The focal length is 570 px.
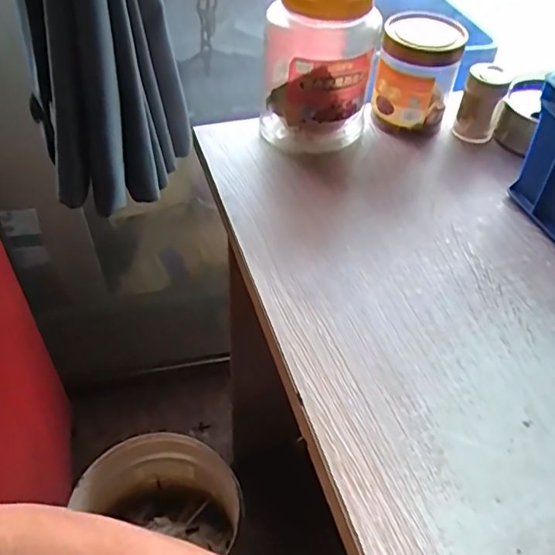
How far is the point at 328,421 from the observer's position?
396 mm

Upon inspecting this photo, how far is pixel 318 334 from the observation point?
17.85 inches

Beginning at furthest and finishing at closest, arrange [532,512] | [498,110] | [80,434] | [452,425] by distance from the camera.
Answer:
[80,434]
[498,110]
[452,425]
[532,512]

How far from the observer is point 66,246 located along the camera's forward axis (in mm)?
1150

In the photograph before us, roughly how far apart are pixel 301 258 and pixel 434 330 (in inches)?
5.53

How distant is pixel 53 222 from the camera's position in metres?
1.082

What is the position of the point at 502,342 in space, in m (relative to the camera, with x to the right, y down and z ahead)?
(0.179, 0.051, 0.454)

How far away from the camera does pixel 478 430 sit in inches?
15.72

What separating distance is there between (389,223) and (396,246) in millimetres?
37

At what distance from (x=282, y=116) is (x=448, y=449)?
37.5 cm

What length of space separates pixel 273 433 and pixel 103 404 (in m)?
0.367

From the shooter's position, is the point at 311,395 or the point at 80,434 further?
the point at 80,434

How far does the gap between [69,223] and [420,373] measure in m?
0.853

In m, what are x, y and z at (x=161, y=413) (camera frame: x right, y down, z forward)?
(-0.245, 0.289, 1.206)

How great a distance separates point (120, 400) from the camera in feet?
3.881

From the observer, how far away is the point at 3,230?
1.069 meters

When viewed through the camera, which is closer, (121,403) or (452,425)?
(452,425)

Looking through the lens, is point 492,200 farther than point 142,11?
No

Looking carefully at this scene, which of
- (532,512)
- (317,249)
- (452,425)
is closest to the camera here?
(532,512)

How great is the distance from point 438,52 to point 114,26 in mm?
353

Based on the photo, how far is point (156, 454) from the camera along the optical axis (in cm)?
95.7

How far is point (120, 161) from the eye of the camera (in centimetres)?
70.1

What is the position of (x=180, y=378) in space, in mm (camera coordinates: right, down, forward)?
(-207, 215, 1217)
